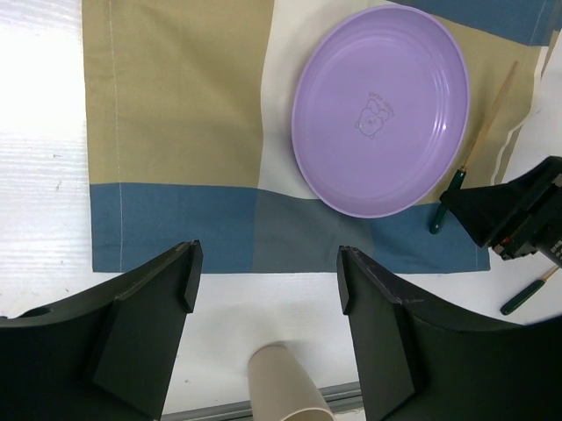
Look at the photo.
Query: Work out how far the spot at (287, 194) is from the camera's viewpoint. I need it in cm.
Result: Around 34.6 centimeters
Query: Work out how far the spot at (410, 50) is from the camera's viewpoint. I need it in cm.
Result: Around 33.4 centimeters
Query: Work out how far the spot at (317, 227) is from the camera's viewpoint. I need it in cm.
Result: Around 36.8 centimeters
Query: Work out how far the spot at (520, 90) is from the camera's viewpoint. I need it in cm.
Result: Around 39.4 centimeters
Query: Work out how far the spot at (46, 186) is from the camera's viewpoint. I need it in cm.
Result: Around 28.0 centimeters
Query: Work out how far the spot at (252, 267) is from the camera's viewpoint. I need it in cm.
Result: Around 36.1 centimeters
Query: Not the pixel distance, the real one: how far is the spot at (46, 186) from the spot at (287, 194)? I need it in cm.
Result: Around 20.9 centimeters
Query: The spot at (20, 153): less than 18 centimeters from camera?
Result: No
